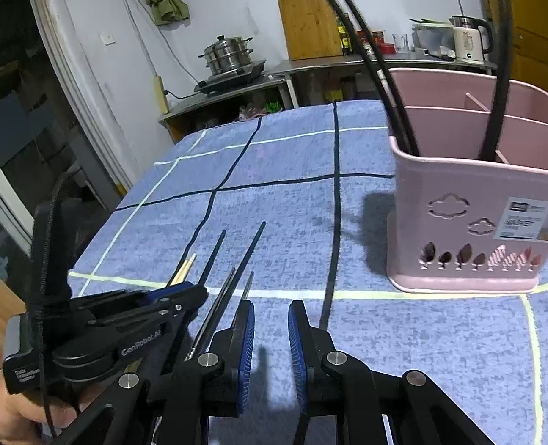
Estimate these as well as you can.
Give me the range from the camera to pixel <180, 31>. Measure in inches.
=> 51 inches
How far do you reckon pixel <155, 298> is from pixel <93, 67> (inches)?
=> 50 inches
What is the true 3D distance from pixel <316, 240> to pixel <241, 135> (inches)?
=> 14 inches
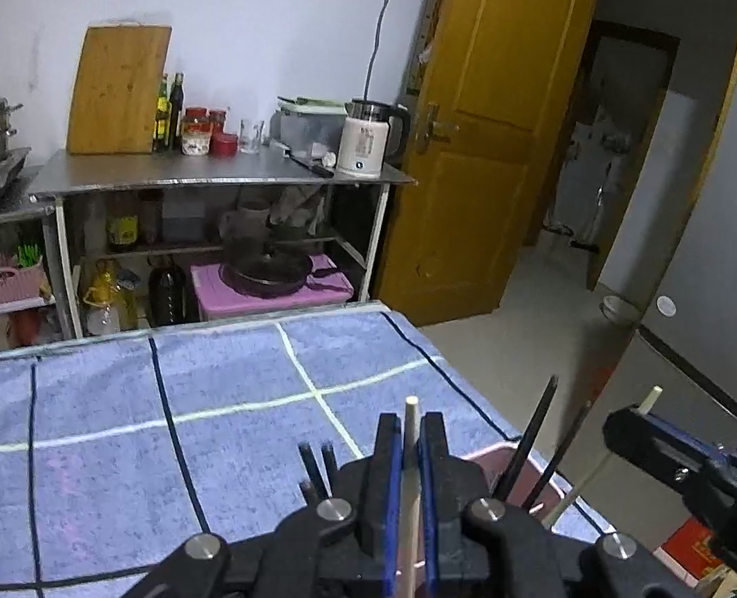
Give me the range from the camera to pixel <537, 168>. Measure in inches.
=> 71 inches
How far do you reckon pixel <374, 164> is from pixel <388, 336> (inches)?
=> 33 inches
What is the true 3D distance from pixel <668, 141> to pixel <624, 525> (inches)?
=> 94 inches
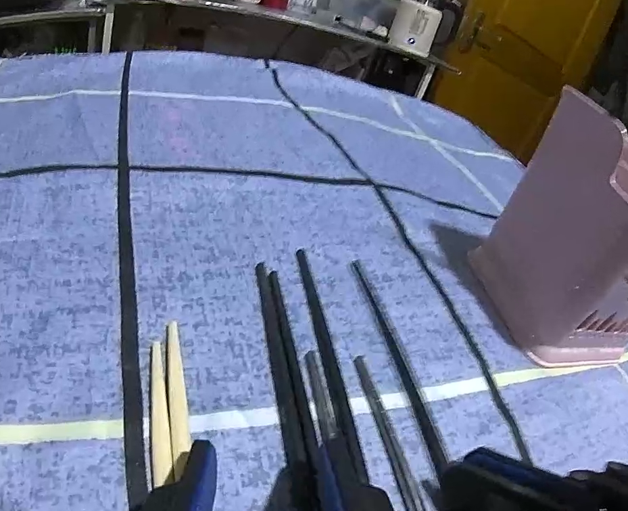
Give me the range from the camera to pixel <176, 362>. Measure in inches.
=> 5 inches
How far do you reckon pixel <176, 362> is from pixel <573, 116> (inches)?
=> 9 inches
What is the true 3D distance from pixel <533, 74> to pixel <265, 482> (inches)?
=> 76 inches
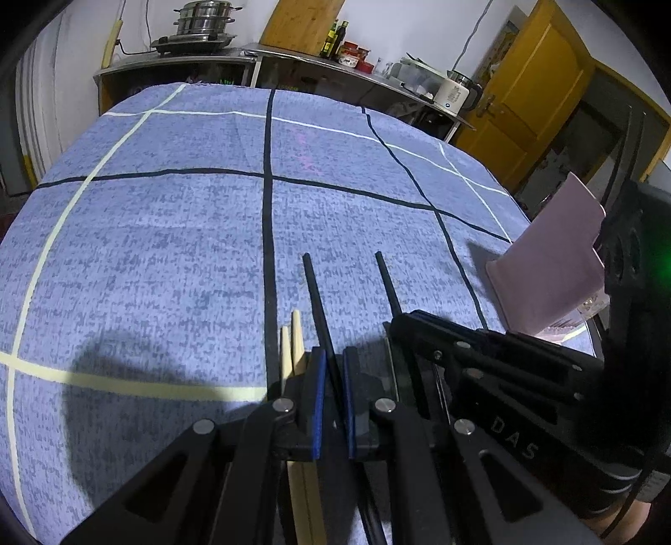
Give me the range from the camera to pixel <149, 391>. Measure in inches.
=> 3 inches
How far do you reckon pixel <203, 206> is from pixel <427, 342> (inches)?
=> 6 inches
What is the true 3D distance from pixel <407, 197> to pixel <149, 391> (inches)?
=> 10 inches
